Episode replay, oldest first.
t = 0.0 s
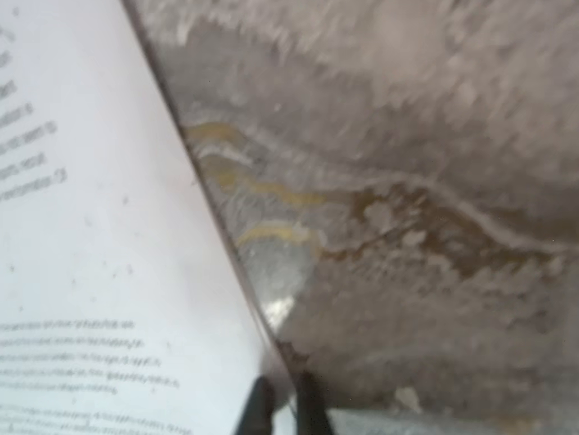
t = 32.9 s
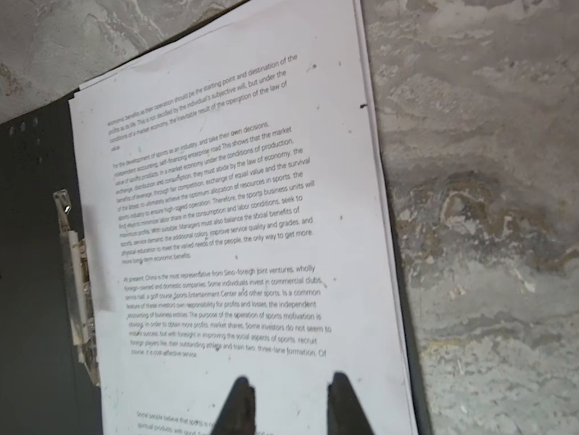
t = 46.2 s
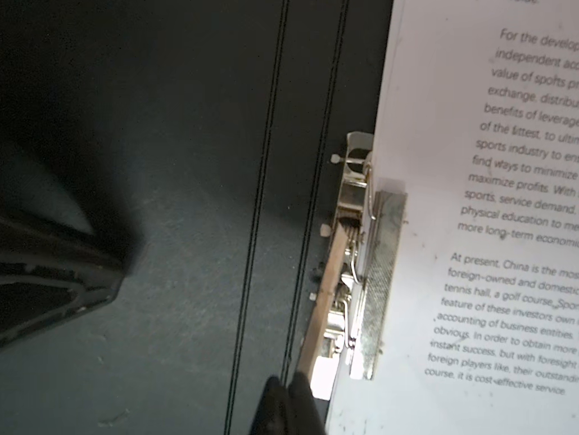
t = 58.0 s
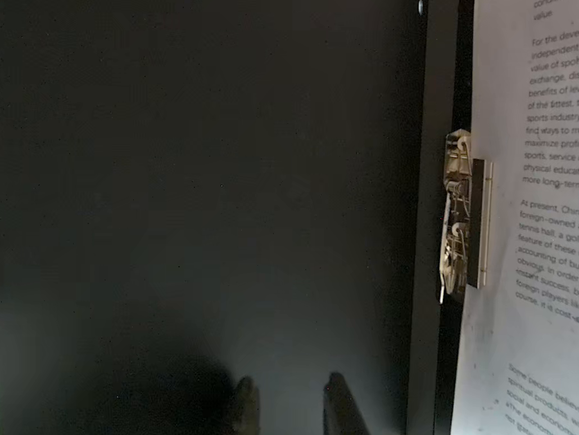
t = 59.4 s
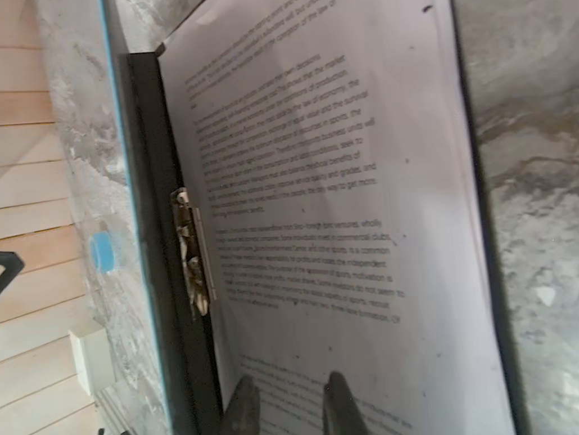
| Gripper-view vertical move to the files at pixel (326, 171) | Up. |
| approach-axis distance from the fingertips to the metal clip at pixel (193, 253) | 169 millimeters. |
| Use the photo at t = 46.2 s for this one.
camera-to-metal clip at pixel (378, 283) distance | 140 millimeters. |
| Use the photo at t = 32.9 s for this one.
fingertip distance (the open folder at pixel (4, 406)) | 358 millimeters. |
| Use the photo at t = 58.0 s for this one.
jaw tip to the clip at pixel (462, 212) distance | 168 millimeters. |
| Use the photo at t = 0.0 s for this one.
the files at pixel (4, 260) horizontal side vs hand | Left. |
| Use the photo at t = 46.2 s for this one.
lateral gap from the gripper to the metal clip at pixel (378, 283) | Right: 36 millimeters. |
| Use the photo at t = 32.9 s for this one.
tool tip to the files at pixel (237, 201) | 125 millimeters. |
